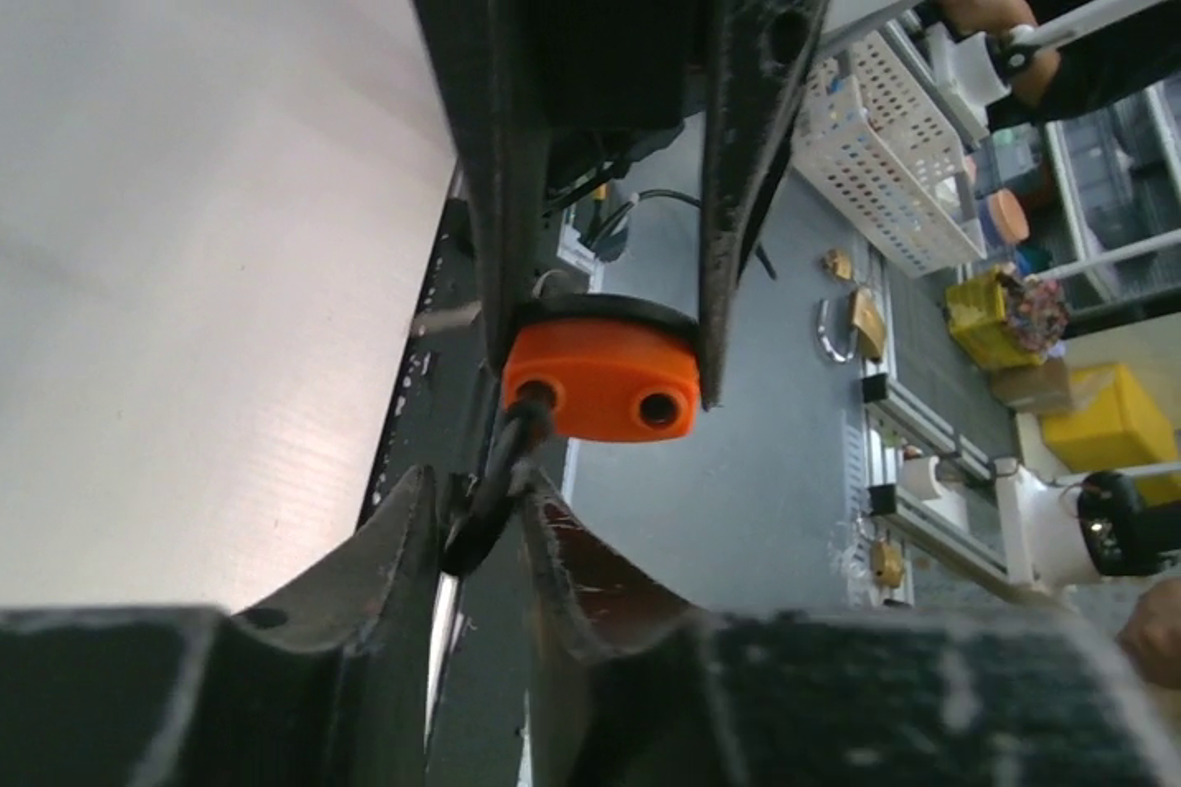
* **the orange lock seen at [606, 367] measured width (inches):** 1.1
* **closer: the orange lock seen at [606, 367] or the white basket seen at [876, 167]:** orange lock
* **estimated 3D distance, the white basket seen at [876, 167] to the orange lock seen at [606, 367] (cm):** 74.5
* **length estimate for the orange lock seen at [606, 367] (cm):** 4.2
